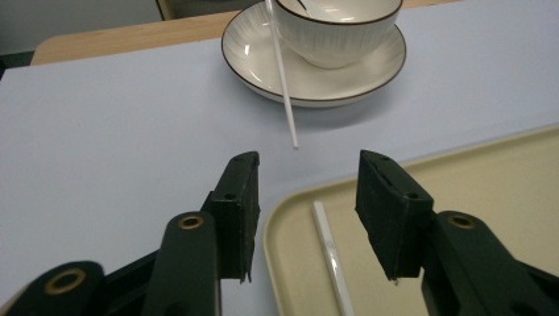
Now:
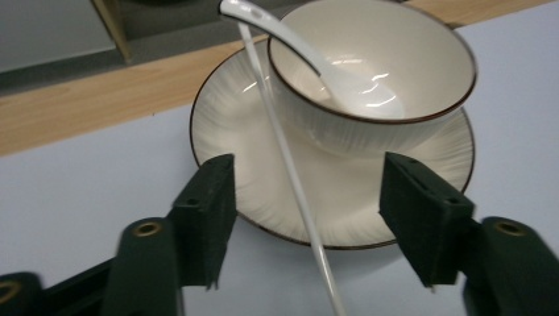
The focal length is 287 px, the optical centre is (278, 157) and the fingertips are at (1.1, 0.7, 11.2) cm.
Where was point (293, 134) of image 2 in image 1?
[289, 52]
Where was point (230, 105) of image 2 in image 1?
[249, 36]
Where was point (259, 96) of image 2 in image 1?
[269, 32]
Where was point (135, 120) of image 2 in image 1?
[186, 44]
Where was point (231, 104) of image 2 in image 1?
[250, 35]
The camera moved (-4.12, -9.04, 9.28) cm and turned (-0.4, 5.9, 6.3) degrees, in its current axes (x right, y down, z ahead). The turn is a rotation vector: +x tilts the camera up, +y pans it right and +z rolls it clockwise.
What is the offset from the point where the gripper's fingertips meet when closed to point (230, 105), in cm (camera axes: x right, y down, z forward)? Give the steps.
Match in image 1: (249, 36)
Lens distortion: small
Without the rotation = (249, 36) rotated by (0.4, -5.9, -6.3) degrees = (205, 37)
Shift in y = 37 - 105 = -68 px
Pixels from centre = 37 - 157 = -120 px
Depth = (focal length · move down - pixels from centre · move ahead) / shift = (287 · (-9.04) - (-120) · 9.28) / (-68) = (-2594.48 - (-1113.6)) / (-68) = -1480.88 / (-68) = 21.8 cm
Right of the camera = (x - centre x) · depth / focal length = (230 - 278) · 21.8 / 287 = -3.6 cm
Down from the camera = (y - centre y) · depth / focal length = (105 - 157) · 21.8 / 287 = -3.9 cm
From the fingertips = (right, down, depth) - fingertips = (-3.6, -3.9, 21.8) - (1.1, 0.7, 11.2) = (-4.7, -4.6, 10.6) cm
Would closing now pinch that exact spot? no
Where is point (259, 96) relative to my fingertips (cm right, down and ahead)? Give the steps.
Match in image 1: (269, 32)
Lens distortion: small
Without the rotation = (269, 32) rotated by (0.4, -5.9, -6.3) degrees = (225, 32)
Shift in y = 32 - 96 = -64 px
Pixels from centre = 32 - 157 = -125 px
Depth = (focal length · move down - pixels from centre · move ahead) / shift = (287 · (-9.04) - (-125) · 9.28) / (-64) = (-2594.48 - (-1160)) / (-64) = -1434.48 / (-64) = 22.4 cm
Right of the camera = (x - centre x) · depth / focal length = (259 - 278) · 22.4 / 287 = -1.5 cm
Down from the camera = (y - centre y) · depth / focal length = (96 - 157) · 22.4 / 287 = -4.8 cm
From the fingertips = (right, down, depth) - fingertips = (-1.5, -4.8, 22.4) - (1.1, 0.7, 11.2) = (-2.6, -5.5, 11.2) cm
Would closing now pinch that exact spot? no
